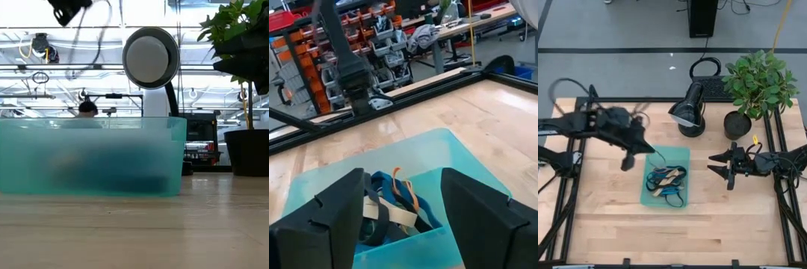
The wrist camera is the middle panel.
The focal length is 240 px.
[request] how far ahead along the gripper direction is the bin located at (452,150)
In inches, please.
[reply] 9.6 inches
[request] Operator question: is the bin located at (452,150) to the gripper's left in this view?
[reply] No
